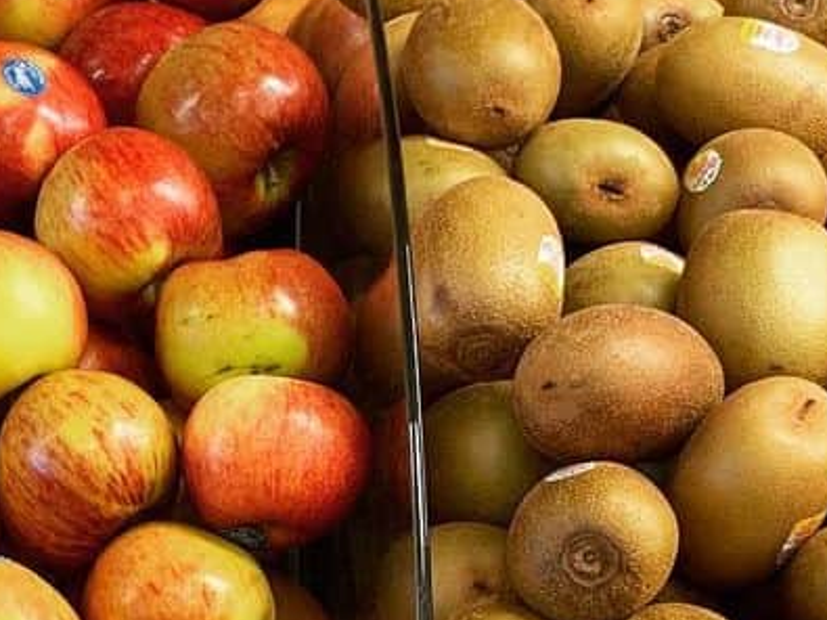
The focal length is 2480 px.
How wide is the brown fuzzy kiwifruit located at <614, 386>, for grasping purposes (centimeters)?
roughly 5 cm
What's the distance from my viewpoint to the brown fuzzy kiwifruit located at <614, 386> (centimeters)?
roughly 72 cm
